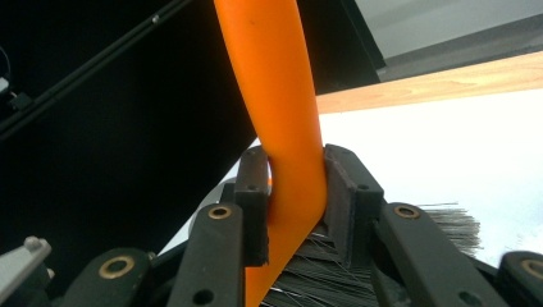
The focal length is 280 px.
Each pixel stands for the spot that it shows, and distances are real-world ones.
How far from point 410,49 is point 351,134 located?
1.62 meters

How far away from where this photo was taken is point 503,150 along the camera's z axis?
0.808 ft

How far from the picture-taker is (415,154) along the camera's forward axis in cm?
30.6

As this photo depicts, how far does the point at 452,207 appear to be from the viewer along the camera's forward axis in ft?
0.78

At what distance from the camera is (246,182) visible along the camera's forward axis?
0.266 ft

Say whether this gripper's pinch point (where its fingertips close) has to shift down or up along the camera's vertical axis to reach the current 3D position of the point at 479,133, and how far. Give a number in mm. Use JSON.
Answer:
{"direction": "up", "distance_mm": 26}

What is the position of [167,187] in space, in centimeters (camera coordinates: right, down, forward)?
(-40.1, 13.3, 107.3)

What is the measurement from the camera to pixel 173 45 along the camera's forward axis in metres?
1.09

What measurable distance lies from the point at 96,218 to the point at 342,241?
106.5 centimetres

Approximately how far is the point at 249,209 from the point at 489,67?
1.398ft

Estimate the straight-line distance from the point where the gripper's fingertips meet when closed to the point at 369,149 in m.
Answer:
0.27

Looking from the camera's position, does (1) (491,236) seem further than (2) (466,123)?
No

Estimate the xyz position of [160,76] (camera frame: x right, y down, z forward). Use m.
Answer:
(-0.423, -0.296, 1.064)

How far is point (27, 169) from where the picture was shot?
0.84m

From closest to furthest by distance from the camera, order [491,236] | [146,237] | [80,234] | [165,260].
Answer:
[165,260]
[491,236]
[80,234]
[146,237]

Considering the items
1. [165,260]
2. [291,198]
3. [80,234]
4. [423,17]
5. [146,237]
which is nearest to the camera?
[165,260]

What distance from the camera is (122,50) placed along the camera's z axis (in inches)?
39.02

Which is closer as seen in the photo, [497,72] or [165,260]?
[165,260]

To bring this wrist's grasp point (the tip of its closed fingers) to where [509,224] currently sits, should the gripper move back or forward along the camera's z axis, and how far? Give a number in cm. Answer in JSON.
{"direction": "forward", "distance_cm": 9.1}

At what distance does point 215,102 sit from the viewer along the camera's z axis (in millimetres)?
1190

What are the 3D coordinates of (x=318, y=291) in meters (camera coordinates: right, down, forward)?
(0.044, 0.128, 0.258)

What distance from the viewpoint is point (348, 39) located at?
159.5 centimetres

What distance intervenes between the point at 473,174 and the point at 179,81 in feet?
3.48

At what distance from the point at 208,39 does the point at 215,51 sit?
2.32 inches

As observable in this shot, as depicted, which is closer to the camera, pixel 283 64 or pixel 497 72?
pixel 283 64

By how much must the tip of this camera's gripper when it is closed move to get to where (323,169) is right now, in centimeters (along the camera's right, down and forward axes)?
(1.0, -0.1, -1.4)

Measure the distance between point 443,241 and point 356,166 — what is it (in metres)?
0.03
